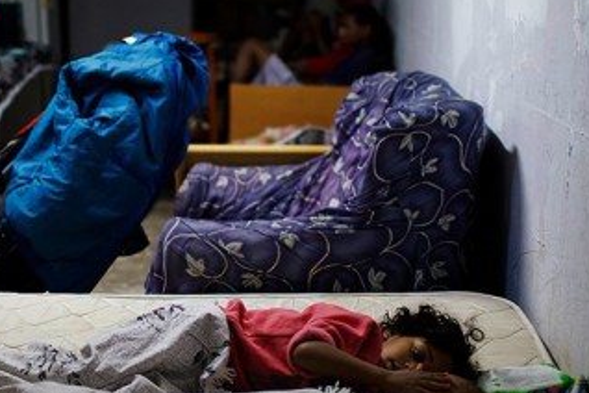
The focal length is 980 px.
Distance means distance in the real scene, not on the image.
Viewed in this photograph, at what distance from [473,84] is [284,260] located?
988mm

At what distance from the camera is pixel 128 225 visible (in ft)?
9.46

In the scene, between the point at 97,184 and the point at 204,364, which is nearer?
the point at 204,364

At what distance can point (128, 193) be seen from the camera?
282 centimetres

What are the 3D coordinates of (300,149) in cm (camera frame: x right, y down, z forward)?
(2, -18, 380)

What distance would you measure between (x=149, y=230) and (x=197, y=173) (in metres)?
1.24

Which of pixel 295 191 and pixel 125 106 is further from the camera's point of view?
pixel 295 191

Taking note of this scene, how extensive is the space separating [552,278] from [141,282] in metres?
2.07

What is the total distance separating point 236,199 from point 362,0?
231 cm

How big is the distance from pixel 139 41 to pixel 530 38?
48.9 inches

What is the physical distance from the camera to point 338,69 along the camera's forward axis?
498cm

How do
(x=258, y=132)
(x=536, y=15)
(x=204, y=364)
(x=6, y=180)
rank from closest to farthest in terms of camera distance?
(x=204, y=364) → (x=536, y=15) → (x=6, y=180) → (x=258, y=132)

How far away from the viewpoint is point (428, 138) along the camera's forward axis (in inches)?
104

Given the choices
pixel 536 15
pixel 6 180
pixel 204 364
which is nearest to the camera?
pixel 204 364

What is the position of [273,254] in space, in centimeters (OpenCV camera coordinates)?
(-6, 16, 263)

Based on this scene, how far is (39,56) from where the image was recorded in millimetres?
5929

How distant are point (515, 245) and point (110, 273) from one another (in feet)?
6.59

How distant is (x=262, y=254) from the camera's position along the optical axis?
2632 millimetres

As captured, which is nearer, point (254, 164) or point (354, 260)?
point (354, 260)

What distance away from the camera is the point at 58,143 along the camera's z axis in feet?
9.18

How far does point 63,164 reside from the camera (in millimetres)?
2754

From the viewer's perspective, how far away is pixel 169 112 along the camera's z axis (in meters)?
2.90

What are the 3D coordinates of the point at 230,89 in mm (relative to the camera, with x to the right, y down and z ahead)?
(-319, -532, 4888)
